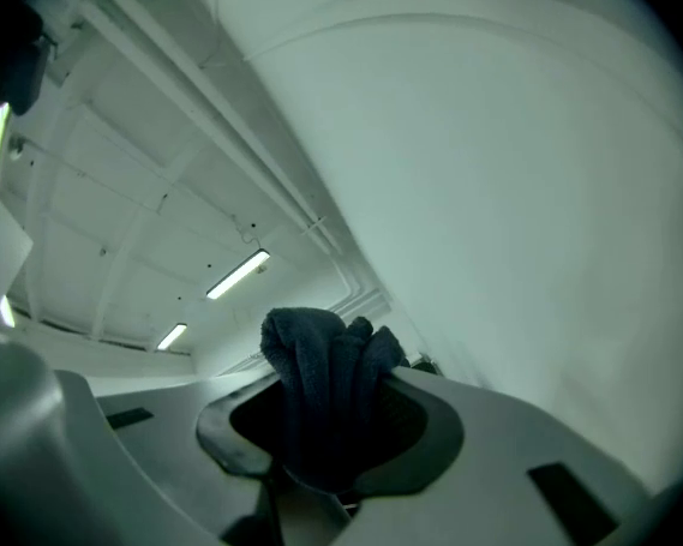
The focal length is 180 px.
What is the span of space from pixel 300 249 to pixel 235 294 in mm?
1702

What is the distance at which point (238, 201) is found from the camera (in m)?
2.11

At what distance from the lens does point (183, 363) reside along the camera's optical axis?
3788mm

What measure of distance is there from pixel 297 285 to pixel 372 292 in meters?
1.51

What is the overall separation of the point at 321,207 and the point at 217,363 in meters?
4.45

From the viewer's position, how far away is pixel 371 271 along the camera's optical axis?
10.417 ft

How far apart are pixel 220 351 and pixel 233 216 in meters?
3.49

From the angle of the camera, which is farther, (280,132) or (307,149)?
(280,132)

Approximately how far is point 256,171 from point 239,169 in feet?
2.31

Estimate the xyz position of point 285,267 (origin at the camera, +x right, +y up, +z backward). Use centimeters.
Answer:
(-112.6, 11.7, -351.4)

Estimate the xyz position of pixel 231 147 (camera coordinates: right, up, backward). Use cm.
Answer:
(-84.8, 97.9, -109.4)

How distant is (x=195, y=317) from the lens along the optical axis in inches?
130.87

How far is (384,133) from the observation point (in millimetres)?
277

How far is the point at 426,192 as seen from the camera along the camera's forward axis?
297 mm

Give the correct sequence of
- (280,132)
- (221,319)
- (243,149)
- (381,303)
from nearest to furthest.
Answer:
1. (243,149)
2. (280,132)
3. (381,303)
4. (221,319)

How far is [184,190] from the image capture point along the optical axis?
1572mm

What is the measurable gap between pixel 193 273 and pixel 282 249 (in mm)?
1626

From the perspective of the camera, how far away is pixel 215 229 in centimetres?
222.6

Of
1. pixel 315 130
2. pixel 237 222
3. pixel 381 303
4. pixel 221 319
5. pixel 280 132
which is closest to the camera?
pixel 315 130

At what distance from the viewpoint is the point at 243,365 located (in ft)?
10.75

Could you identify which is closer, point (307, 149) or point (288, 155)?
point (307, 149)

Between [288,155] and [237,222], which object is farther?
[237,222]

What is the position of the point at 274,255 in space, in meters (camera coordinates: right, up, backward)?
(-1.219, 0.325, -3.152)
